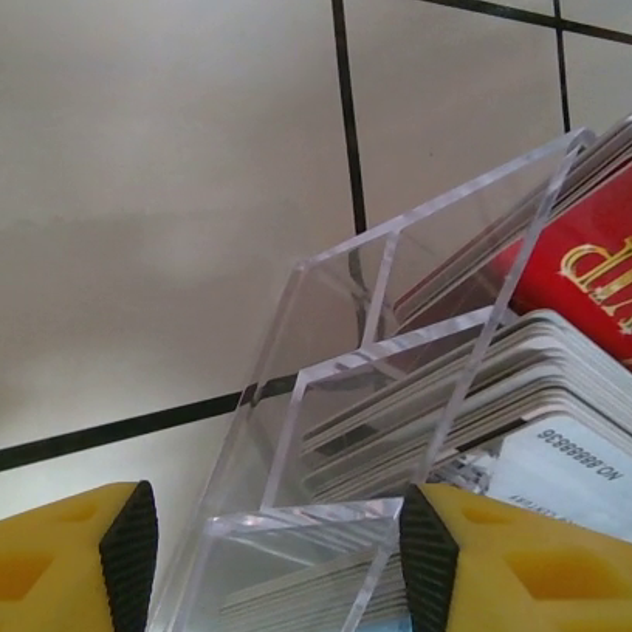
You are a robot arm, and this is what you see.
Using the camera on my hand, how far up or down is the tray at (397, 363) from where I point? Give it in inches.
0.3 inches up
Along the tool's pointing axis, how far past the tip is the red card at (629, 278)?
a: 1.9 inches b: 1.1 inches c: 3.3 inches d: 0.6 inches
b
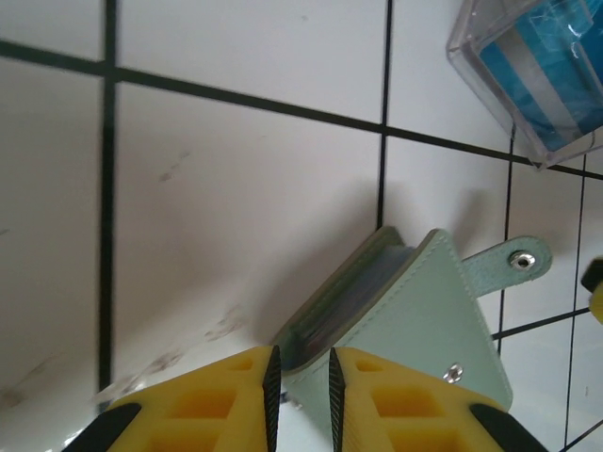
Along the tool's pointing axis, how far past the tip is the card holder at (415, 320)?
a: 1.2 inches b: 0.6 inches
a
